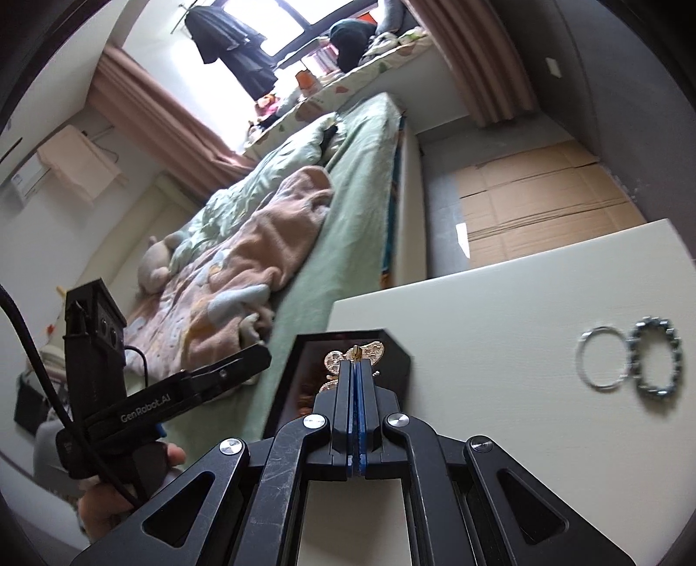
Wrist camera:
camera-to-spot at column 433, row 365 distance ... 9 inches
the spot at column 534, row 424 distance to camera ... 6 inches
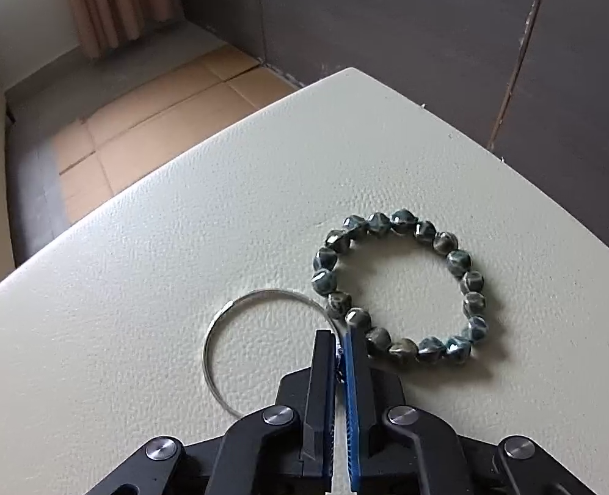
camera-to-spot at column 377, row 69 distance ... 27 inches
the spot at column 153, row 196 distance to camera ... 7 inches
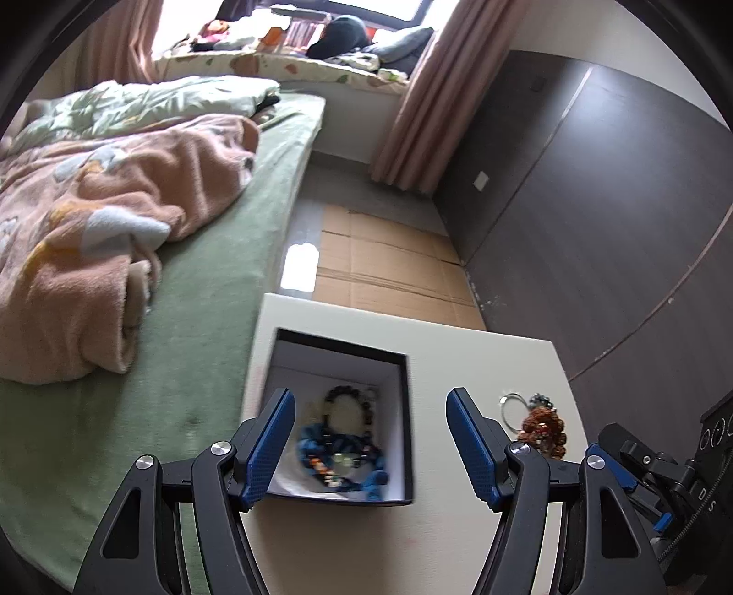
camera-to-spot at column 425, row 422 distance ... 10 inches
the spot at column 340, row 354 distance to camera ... 8 inches
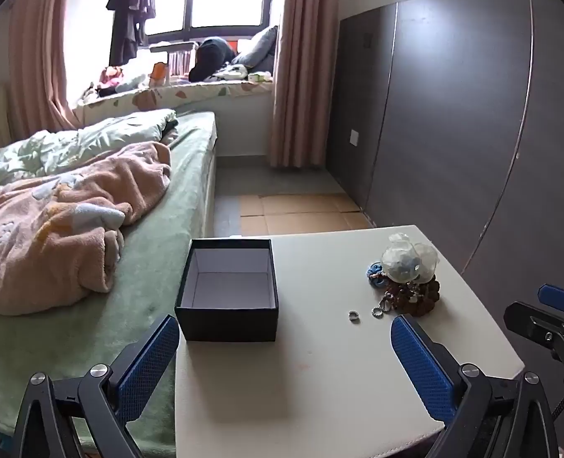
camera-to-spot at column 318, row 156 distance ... 72 inches
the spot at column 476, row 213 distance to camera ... 25 inches
